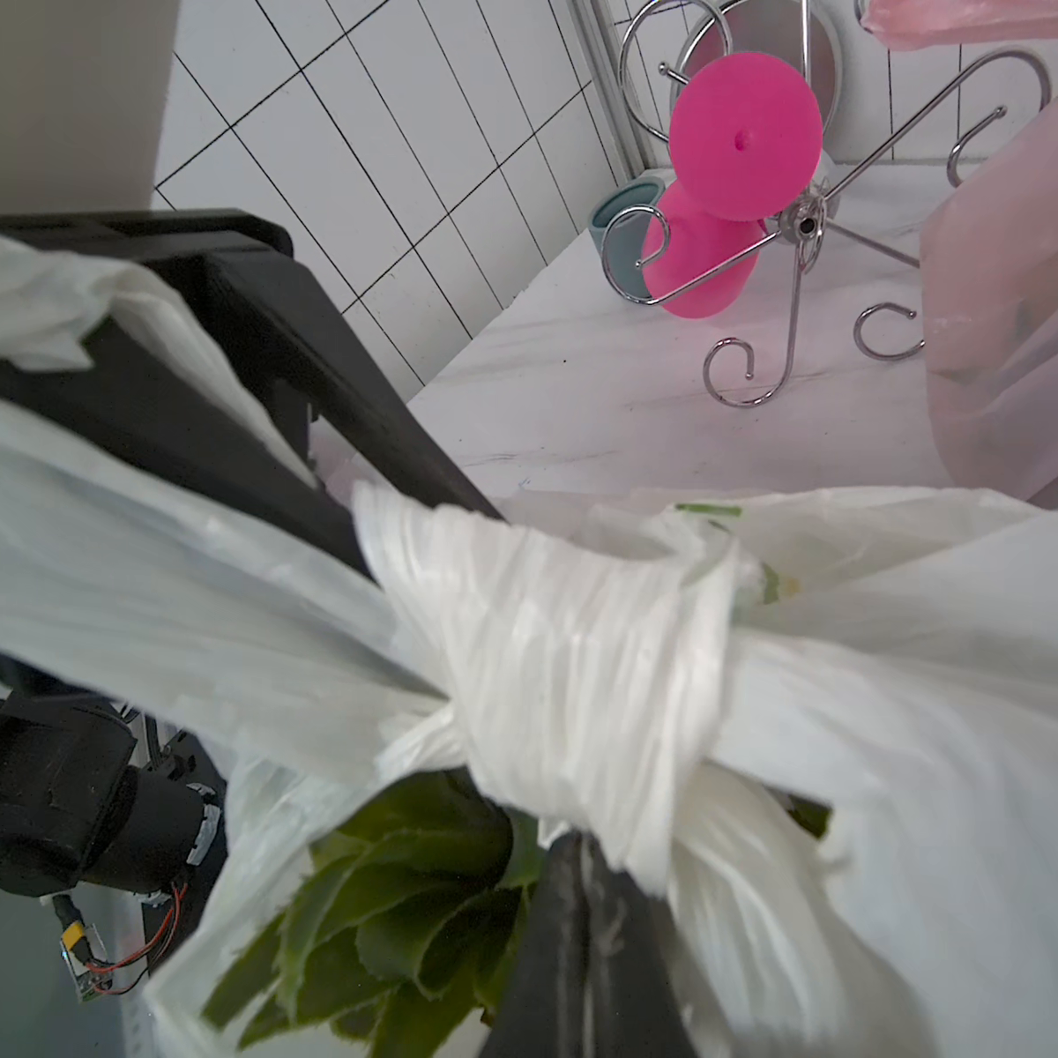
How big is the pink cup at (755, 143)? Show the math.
Actual size ≈ 7.7 cm
Edge pixels: (692, 80), (802, 190)
Apparent size = √((802 - 692)² + (190 - 80)²) = 156 px
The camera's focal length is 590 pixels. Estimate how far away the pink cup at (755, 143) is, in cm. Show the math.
Depth = focal length · actual size / apparent size = 590 · 7.7 / 156 = 29.1 cm
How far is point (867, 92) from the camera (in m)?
0.53
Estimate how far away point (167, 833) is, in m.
0.36
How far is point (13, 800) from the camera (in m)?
0.30
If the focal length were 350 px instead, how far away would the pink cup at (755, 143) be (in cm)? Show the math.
Depth = focal length · actual size / apparent size = 350 · 7.7 / 156 = 17.3 cm
